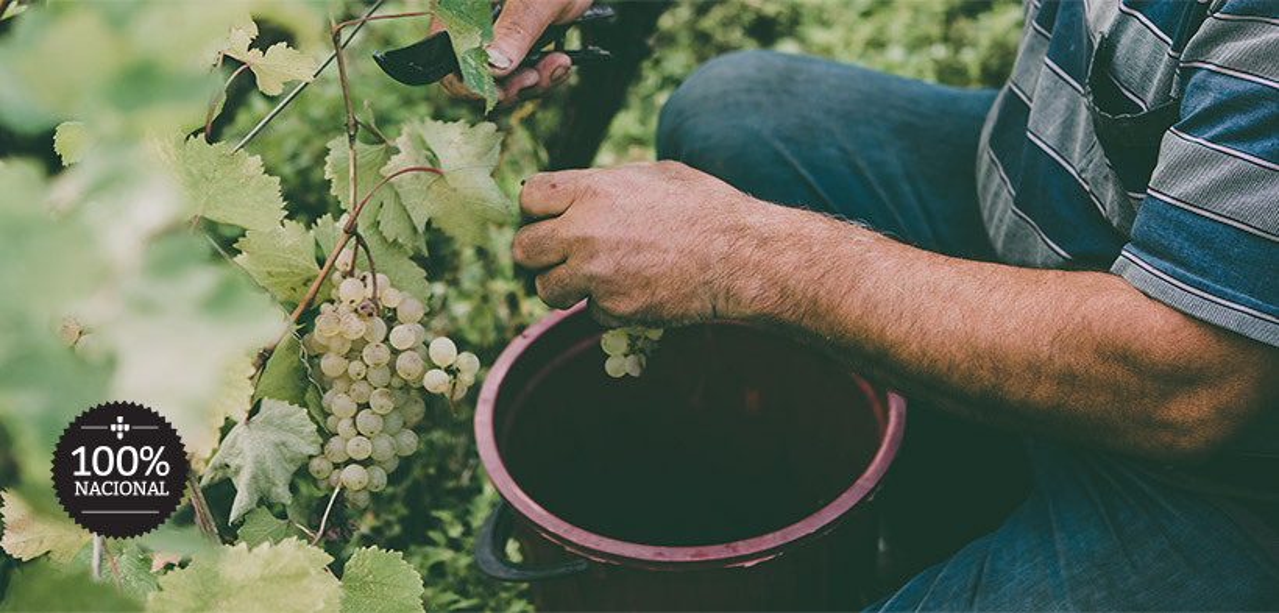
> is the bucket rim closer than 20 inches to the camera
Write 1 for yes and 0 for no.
0
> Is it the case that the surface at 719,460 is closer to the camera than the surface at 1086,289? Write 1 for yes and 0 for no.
0
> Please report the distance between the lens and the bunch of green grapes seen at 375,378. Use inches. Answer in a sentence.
Seen from the camera, the bunch of green grapes seen at 375,378 lies at a depth of 30.3 inches.
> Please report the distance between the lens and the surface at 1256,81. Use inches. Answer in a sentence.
The distance between the lens and the surface at 1256,81 is 27.6 inches.
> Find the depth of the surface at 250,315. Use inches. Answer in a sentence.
The image puts the surface at 250,315 at a depth of 17.4 inches.
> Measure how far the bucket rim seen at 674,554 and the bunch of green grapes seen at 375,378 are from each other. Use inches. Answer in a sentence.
From the bucket rim seen at 674,554 to the bunch of green grapes seen at 375,378 it is 9.1 inches.
